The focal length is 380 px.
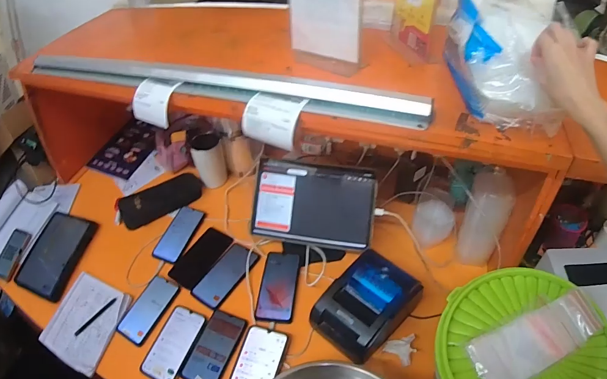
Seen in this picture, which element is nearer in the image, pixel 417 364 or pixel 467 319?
pixel 467 319

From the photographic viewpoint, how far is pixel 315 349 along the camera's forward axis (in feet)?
2.103

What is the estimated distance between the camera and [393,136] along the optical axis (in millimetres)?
461

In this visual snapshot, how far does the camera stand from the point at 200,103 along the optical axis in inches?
22.06

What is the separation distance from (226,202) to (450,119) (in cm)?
64.8

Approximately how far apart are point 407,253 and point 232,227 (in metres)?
0.414

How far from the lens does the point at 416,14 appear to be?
0.587 m

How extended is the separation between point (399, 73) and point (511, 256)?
390 millimetres

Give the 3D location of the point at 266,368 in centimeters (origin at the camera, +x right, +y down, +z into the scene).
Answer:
(-8.2, 31.6, 61.8)

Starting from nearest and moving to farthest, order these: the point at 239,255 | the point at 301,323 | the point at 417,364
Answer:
the point at 417,364
the point at 301,323
the point at 239,255

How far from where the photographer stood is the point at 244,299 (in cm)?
73.4

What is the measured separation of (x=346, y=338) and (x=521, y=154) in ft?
1.352

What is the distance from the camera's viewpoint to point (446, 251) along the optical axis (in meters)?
0.773

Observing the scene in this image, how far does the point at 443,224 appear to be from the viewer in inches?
30.90

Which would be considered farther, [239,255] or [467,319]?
[239,255]

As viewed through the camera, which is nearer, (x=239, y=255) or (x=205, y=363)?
(x=205, y=363)

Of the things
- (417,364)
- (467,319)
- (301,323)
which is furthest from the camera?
(301,323)

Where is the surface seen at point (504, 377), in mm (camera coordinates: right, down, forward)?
(213, 226, 348)

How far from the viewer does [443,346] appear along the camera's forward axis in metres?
0.391

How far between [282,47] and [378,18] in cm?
20.9

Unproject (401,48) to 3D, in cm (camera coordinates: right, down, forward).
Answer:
(17.6, -26.1, 64.6)

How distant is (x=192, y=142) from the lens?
94.9cm

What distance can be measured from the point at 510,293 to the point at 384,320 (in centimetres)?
22.7
